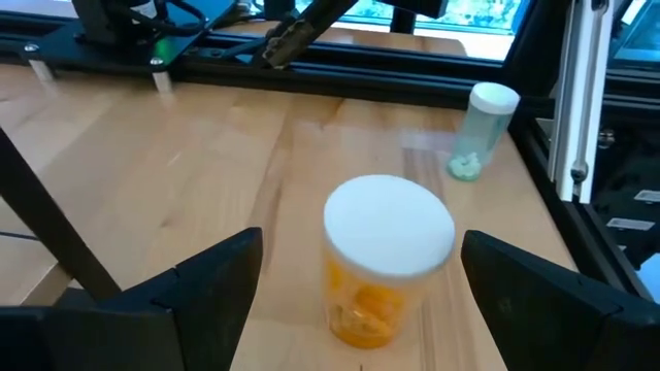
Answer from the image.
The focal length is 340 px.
Which way is the small teal bottle from the fingertips, left or right, and how far?
A) 8.0 cm right B) 8.0 cm left
A
Give me the side offset to the white cap, measured from the fingertips. Use cm.
0.9 cm right
fingertips to the white cap, forward component along the tool axis only in cm?
0.7 cm
